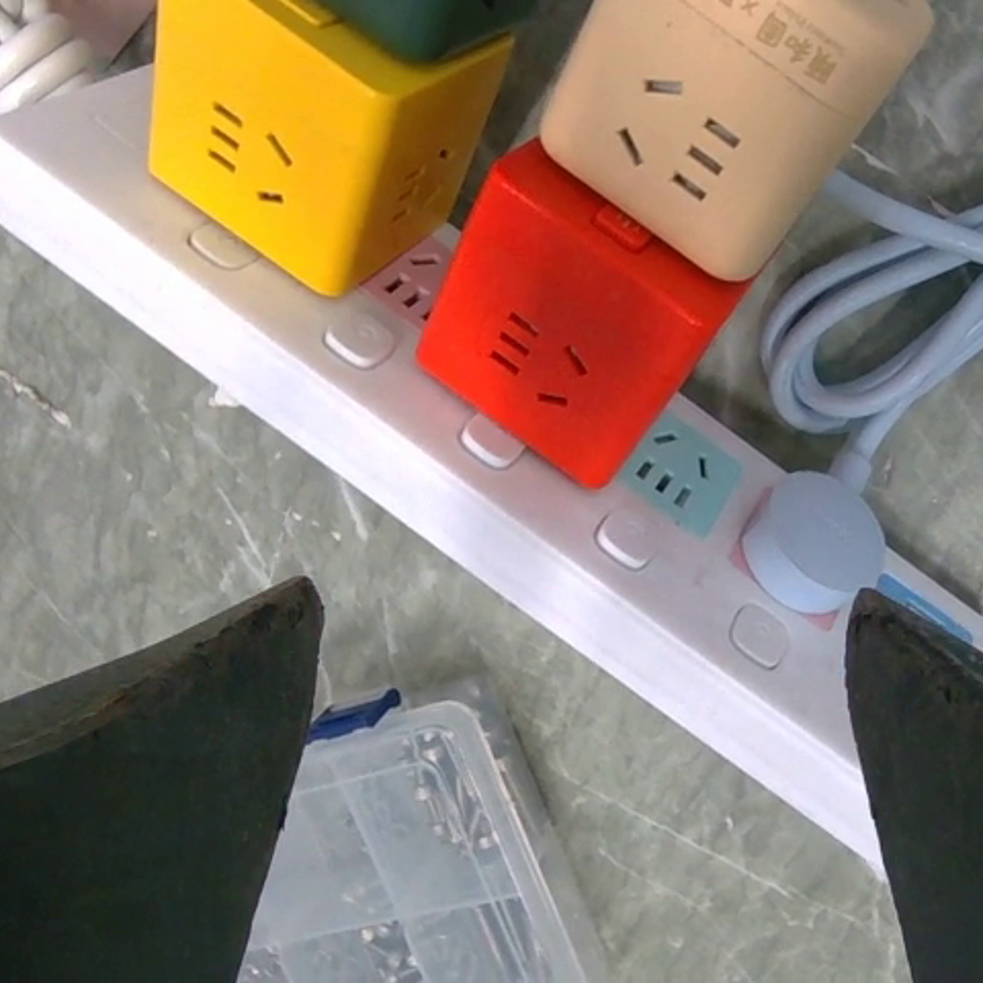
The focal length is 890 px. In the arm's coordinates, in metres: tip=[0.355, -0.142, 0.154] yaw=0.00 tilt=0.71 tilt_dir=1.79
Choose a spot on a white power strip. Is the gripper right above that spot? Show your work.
White power strip: at (611, 562)
Spot straight below the gripper: (655, 502)
Offset right in the picture ≈ -0.008 m
Offset up in the picture ≈ -0.011 m
Picture right, in the arm's axes = (cos(yaw), sin(yaw)) = (cos(0.00), sin(0.00)) = (1.000, 0.000)
Picture up, in the arm's axes = (-sin(yaw), cos(yaw)) = (0.000, 1.000)
Move = offset right × picture right + offset up × picture up = -0.008 × (1.000, 0.000) + (-0.011) × (0.000, 1.000) = (-0.008, -0.011) m
New position = tip + move = (0.355, -0.142) + (-0.008, -0.011) = (0.347, -0.153) m
Distance to move = √((-0.008)² + (-0.011)²) = 0.014 m
Lined up (within 0.02 m)? 0.014 < 0.02, so yes
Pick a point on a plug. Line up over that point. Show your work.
Plug: at (316, 134)
Spot straight below the gripper: (655, 502)
Offset right in the picture ≈ -0.070 m
Offset up in the picture ≈ 0.086 m
Picture right, in the arm's axes = (cos(yaw), sin(yaw)) = (cos(0.00), sin(0.00)) = (1.000, 0.000)
Picture up, in the arm's axes = (-sin(yaw), cos(yaw)) = (0.000, 1.000)
Move = offset right × picture right + offset up × picture up = -0.070 × (1.000, 0.000) + 0.086 × (0.000, 1.000) = (-0.070, 0.086) m
New position = tip + move = (0.355, -0.142) + (-0.070, 0.086) = (0.285, -0.056) m
Distance to move = √((-0.070)² + 0.086²) = 0.111 m
Lined up to begin with (within 0.02 m)? 0.111 ≥ 0.02, so no
